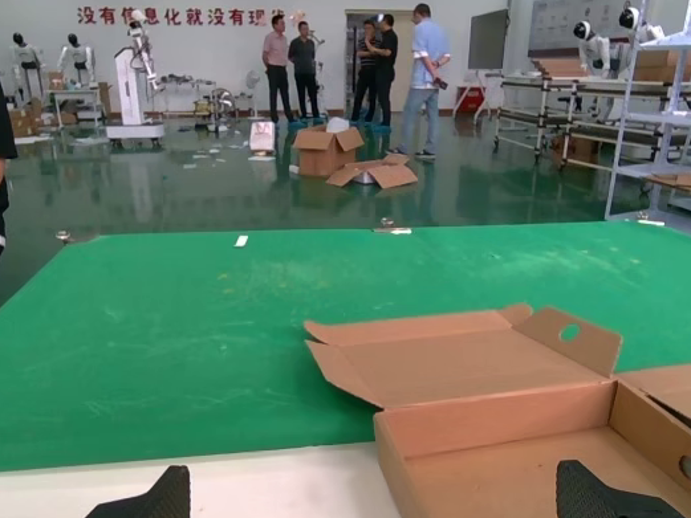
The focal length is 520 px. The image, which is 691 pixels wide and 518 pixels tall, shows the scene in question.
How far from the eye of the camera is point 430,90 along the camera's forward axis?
4884 mm

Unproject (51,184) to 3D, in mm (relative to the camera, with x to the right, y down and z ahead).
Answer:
(-2360, -596, 4068)

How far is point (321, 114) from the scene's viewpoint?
22.013 feet

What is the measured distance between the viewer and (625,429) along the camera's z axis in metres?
0.454

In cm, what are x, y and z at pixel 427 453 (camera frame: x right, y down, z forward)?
(6.7, 16.0, 42.9)

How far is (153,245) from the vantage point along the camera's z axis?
89.3 cm

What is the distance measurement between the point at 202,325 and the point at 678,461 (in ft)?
1.622

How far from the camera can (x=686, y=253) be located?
911 mm

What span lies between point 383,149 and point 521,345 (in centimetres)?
482.2

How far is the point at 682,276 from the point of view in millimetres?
817

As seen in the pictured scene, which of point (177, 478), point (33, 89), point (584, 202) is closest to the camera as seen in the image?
point (177, 478)

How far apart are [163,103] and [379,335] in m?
6.651

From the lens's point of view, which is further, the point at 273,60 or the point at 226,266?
the point at 273,60

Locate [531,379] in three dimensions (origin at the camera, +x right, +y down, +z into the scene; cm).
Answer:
(17.5, 11.4, 49.5)

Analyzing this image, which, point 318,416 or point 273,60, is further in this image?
point 273,60

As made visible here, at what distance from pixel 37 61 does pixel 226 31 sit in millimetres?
2219

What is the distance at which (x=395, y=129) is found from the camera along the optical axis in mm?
6034

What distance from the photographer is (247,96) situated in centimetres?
671.3

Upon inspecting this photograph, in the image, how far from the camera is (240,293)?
28.58 inches

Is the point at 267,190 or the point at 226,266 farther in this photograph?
the point at 267,190

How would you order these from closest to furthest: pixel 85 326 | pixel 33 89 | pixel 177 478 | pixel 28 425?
pixel 177 478
pixel 28 425
pixel 85 326
pixel 33 89

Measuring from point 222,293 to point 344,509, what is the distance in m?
0.405

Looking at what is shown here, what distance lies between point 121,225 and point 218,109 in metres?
3.729
